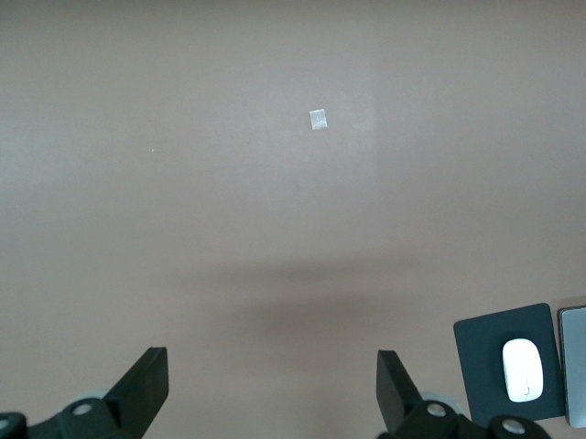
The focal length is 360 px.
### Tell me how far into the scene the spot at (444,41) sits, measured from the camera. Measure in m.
0.550 meters

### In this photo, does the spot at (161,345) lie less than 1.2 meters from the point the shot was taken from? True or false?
True

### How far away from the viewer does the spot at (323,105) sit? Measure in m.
0.570 meters

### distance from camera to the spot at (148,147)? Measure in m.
0.589 meters

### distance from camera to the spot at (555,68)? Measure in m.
0.548 meters

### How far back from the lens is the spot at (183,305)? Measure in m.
0.616 meters

